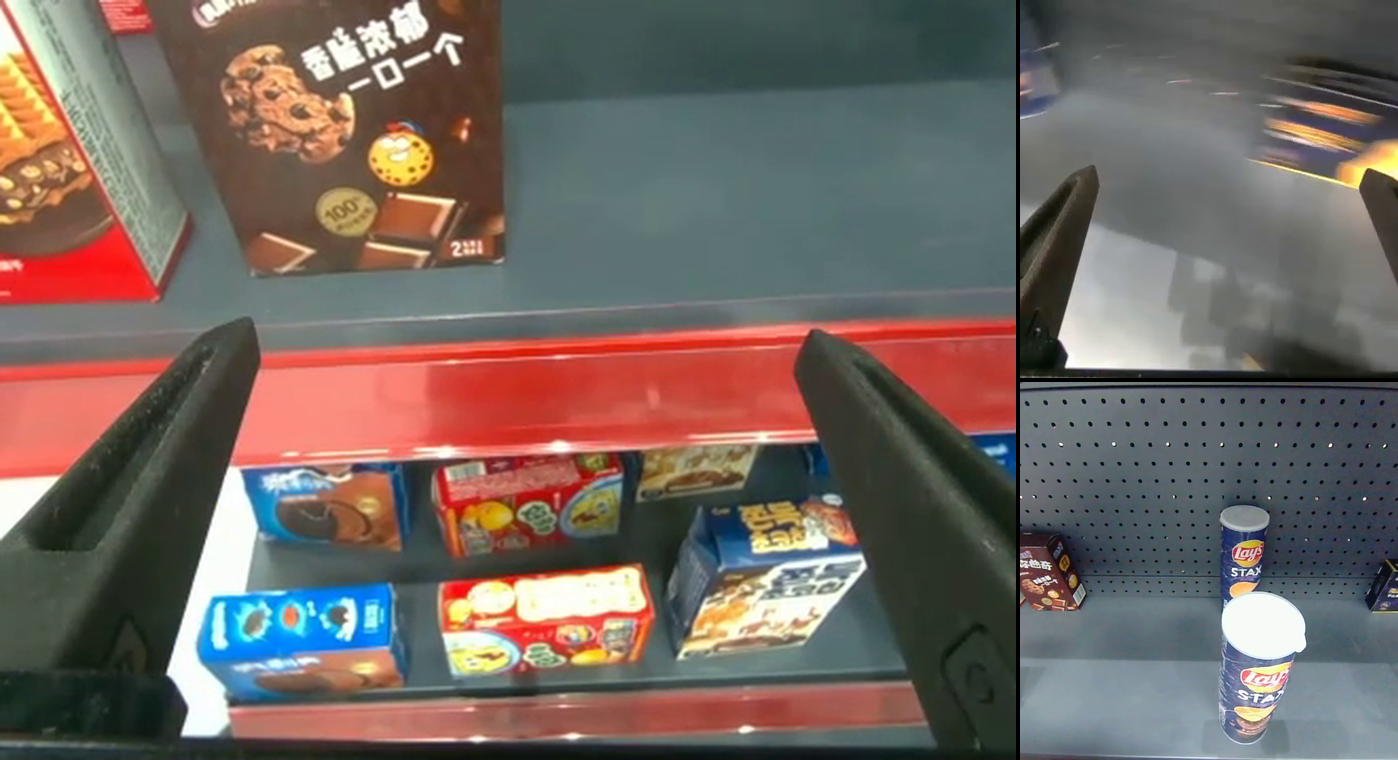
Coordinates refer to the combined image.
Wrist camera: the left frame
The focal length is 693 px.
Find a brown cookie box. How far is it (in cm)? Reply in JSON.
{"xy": [357, 128], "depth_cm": 19.3}
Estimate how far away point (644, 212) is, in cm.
24.7
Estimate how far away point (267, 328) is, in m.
0.219
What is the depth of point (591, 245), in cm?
23.8
